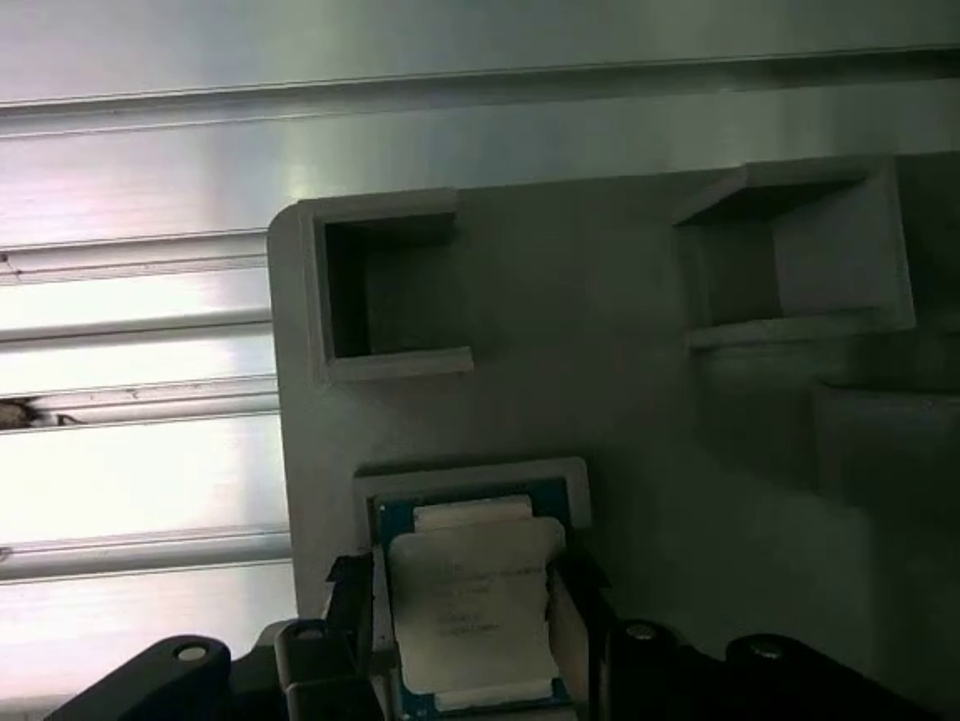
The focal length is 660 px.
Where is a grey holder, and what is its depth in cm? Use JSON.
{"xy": [795, 253], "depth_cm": 16.6}
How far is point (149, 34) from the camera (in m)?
0.182
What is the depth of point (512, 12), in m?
0.184
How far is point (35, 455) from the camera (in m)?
0.176
